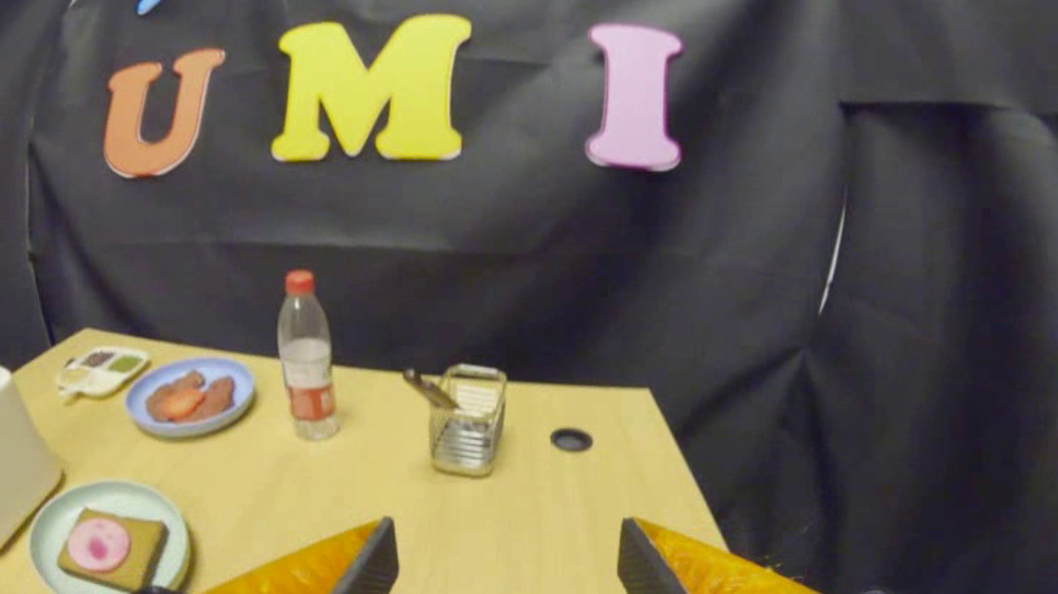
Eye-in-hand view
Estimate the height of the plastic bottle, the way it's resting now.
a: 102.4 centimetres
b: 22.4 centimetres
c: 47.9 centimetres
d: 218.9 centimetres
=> b
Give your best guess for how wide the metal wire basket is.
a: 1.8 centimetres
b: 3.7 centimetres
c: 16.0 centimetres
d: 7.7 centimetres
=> d
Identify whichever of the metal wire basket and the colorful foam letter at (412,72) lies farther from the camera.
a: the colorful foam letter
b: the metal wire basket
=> a
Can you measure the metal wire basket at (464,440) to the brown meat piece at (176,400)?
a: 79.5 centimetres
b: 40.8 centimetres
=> b
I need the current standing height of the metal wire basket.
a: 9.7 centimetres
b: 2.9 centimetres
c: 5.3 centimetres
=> a
